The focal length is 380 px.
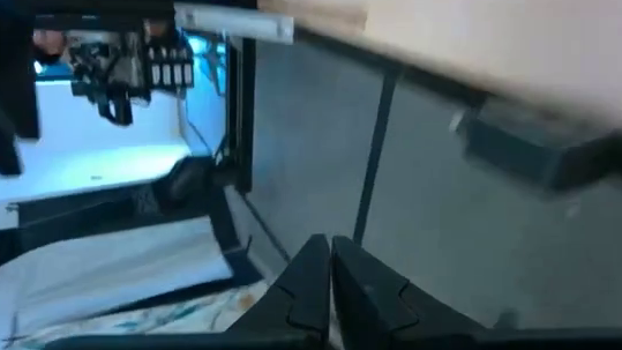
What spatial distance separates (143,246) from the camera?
2.747 metres

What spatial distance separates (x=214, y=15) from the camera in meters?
0.446

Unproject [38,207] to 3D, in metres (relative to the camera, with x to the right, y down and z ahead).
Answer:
(-2.066, 0.244, 2.764)

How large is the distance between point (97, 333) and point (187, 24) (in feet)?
7.577

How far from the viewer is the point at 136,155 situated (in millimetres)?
3341

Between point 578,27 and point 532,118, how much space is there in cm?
5.2

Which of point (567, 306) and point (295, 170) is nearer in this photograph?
point (567, 306)

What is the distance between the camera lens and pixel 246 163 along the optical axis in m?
0.602

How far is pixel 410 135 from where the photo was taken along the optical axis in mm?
297

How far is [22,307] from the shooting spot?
228.8 cm

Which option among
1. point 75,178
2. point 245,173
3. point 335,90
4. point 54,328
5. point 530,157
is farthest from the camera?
point 75,178

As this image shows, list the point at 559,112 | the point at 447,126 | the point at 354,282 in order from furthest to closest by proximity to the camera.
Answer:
1. the point at 447,126
2. the point at 559,112
3. the point at 354,282

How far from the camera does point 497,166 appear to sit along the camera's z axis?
0.565 ft

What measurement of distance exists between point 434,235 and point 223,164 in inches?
15.58

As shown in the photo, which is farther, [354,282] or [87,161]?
[87,161]

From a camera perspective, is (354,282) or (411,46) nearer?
(354,282)

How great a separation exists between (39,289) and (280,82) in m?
2.739

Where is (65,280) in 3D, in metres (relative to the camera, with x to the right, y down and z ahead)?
(-1.669, 0.713, 2.463)

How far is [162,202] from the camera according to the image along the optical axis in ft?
1.942

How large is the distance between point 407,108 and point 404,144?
3.0cm

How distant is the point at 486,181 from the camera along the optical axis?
247mm

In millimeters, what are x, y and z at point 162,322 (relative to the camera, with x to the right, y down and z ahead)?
(-909, 901, 2227)

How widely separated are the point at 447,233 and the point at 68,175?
11.242ft
